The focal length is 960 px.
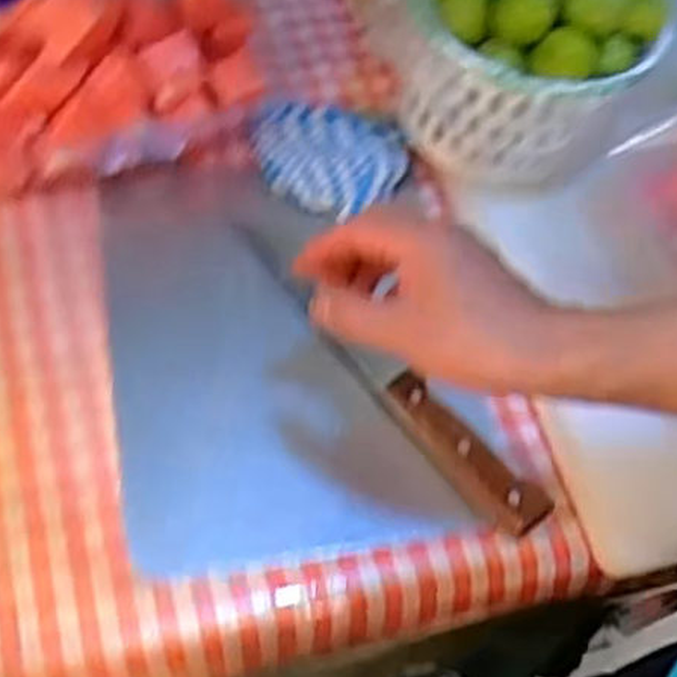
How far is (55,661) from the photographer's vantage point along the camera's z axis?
54.1cm

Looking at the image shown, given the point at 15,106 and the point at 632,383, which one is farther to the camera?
the point at 15,106

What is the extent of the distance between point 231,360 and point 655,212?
0.29m

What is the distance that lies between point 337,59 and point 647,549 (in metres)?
0.44

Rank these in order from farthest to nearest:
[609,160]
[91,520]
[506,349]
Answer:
1. [609,160]
2. [91,520]
3. [506,349]

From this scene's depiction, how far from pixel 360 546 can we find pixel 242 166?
295 millimetres

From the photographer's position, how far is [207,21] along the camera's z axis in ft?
2.25

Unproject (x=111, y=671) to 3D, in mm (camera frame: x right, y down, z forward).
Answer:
(-131, 191, 553)

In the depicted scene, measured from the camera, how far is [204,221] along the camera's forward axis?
691mm

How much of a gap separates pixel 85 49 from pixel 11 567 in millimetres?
354

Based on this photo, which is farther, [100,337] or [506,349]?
[100,337]

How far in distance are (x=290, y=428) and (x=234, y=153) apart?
8.92 inches

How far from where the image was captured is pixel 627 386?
442 millimetres

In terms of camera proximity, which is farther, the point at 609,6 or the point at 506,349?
the point at 609,6

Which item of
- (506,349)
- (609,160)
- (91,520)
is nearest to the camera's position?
(506,349)

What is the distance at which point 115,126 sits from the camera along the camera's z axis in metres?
0.64

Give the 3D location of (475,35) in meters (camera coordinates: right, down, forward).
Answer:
(0.084, -0.187, 0.589)

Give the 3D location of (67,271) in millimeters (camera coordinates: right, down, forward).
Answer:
(-190, -47, 660)

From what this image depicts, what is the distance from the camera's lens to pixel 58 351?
632 mm

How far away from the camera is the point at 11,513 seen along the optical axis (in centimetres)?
57.5

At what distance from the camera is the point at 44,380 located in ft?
2.04

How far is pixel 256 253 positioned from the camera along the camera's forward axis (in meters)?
0.68

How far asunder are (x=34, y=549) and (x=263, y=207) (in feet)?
0.94
